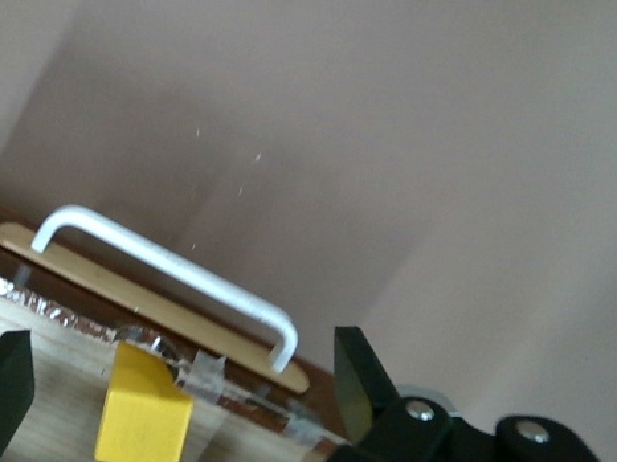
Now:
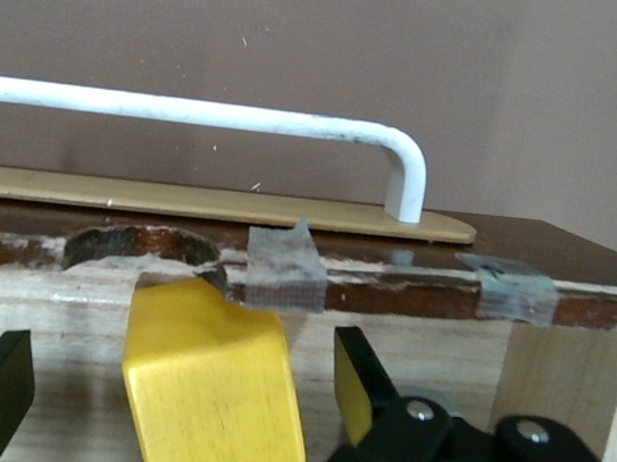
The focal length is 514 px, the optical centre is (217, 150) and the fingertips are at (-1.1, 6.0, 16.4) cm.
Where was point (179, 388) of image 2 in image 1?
[131, 411]
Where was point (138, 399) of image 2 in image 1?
[109, 407]
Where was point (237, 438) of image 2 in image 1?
[148, 445]
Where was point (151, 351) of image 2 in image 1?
[125, 387]
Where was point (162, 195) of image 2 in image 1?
[162, 310]
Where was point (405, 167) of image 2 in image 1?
[285, 343]
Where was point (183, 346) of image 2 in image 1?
[141, 391]
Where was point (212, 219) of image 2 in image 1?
[182, 337]
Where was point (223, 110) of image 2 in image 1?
[208, 280]
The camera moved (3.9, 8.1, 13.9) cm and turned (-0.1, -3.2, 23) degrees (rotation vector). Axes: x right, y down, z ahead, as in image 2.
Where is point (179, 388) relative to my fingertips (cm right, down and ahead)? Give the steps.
Match in image 1: (131, 411)
Lens distortion: small
Corrected for the turn = (131, 411) rotated by (0.1, 3.2, -23) degrees = (268, 417)
Disparity in x = 268 − 179 = 89 px
Pixels from centre = 268 − 217 = 51 px
Depth = (focal length × move right − pixels from centre × move ahead) / disparity = (514 × 3.9 − 51 × 13.9) / 89 = (2004.6 − 708.9) / 89 = 1295.7 / 89 = 14.6 cm
Right of the camera = (x − centre x) × depth / focal length = (179 − 217) × 14.6 / 514 = -1.1 cm
Down from the camera = (y − centre y) × depth / focal length = (388 − 150) × 14.6 / 514 = 6.8 cm
Offset = (right, down, depth) − fingertips = (-1.1, 6.8, 14.6) − (-1.1, 6.0, 16.4) = (0.0, 0.8, -1.8) cm
Between the fingers? yes
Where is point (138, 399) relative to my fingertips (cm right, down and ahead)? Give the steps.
Match in image 1: (109, 407)
Lens distortion: small
Corrected for the turn = (109, 407) rotated by (0.1, 3.2, -23) degrees = (246, 421)
Disparity in x = 246 − 138 = 108 px
Pixels from centre = 246 − 217 = 29 px
Depth = (focal length × move right − pixels from centre × move ahead) / disparity = (514 × 3.9 − 29 × 13.9) / 108 = (2004.6 − 403.1) / 108 = 1601.5 / 108 = 14.8 cm
Right of the camera = (x − centre x) × depth / focal length = (138 − 217) × 14.8 / 514 = -2.3 cm
Down from the camera = (y − centre y) × depth / focal length = (399 − 150) × 14.8 / 514 = 7.2 cm
Offset = (right, down, depth) − fingertips = (-2.3, 7.2, 14.8) − (-1.1, 6.0, 16.4) = (-1.2, 1.2, -1.6) cm
Between the fingers? maybe
